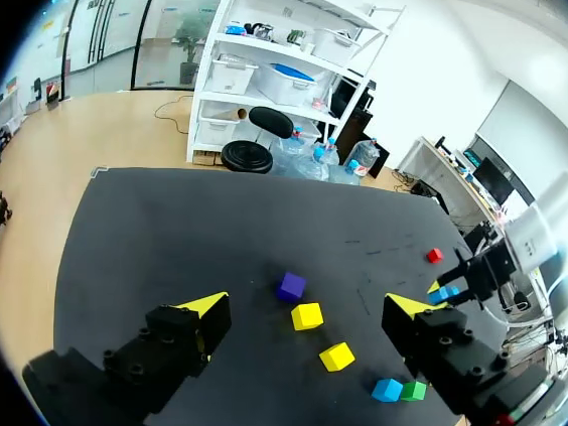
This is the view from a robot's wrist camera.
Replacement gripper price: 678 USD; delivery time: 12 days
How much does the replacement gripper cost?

The replacement gripper costs 678 USD.

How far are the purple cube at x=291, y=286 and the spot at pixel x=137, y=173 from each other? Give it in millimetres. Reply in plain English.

A string stretched from the purple cube at x=291, y=286 to the spot at pixel x=137, y=173 would measure 356 mm.

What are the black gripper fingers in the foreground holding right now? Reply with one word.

Nothing

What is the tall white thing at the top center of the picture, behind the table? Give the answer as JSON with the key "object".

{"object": "shelving unit"}

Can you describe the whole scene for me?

A dark tabletop with several small colored blocks on it is seen from above, with black gripper fingers reaching in from the lower edges and another robotic hand at the right. Behind the table is a bright room with a pale wood-look floor, a white shelving unit, large water bottles and a black stool. A desk with a monitor stands along the right side, and there are glass panels at the upper left.

